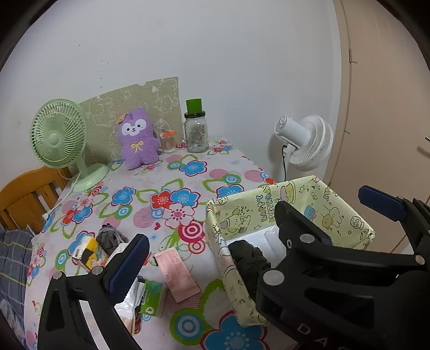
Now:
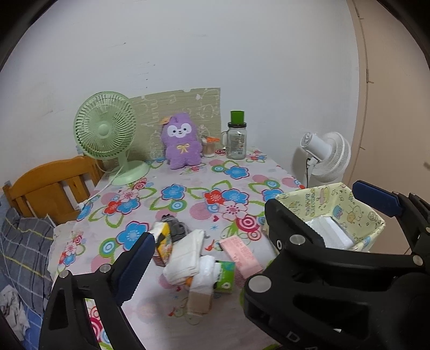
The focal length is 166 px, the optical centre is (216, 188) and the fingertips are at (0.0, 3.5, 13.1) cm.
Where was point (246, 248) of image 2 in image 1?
[181, 265]
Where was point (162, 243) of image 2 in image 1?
[91, 258]
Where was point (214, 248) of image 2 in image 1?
[149, 263]
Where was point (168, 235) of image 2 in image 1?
[97, 250]
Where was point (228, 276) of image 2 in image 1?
[152, 300]
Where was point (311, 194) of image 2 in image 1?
[265, 195]
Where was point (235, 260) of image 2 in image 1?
[167, 280]
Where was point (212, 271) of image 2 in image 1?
[136, 292]
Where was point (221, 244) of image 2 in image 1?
[156, 257]
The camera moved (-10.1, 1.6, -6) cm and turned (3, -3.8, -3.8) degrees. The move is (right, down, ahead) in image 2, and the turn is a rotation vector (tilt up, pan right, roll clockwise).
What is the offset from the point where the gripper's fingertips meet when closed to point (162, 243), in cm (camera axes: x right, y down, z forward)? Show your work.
In image 1: (91, 258)
Lens distortion: too large to triangulate
Estimated depth ≈ 25.4 cm
Right of the camera ≈ -9.0 cm
Down from the camera ≈ 9.2 cm
Offset = (right, down, depth) - fingertips = (-9.0, 9.2, 25.4) - (0.0, 3.5, 13.1) = (-9.0, 5.7, 12.3) cm
Between the fingers? no
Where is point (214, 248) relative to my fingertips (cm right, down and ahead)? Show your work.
In image 1: (149, 263)
Lens distortion: too large to triangulate
Estimated depth ≈ 30.4 cm
Right of the camera ≈ -0.6 cm
Down from the camera ≈ 11.7 cm
Offset = (right, down, depth) - fingertips = (-0.6, 11.7, 30.4) - (0.0, 3.5, 13.1) = (-0.6, 8.2, 17.3) cm
Between the fingers? no
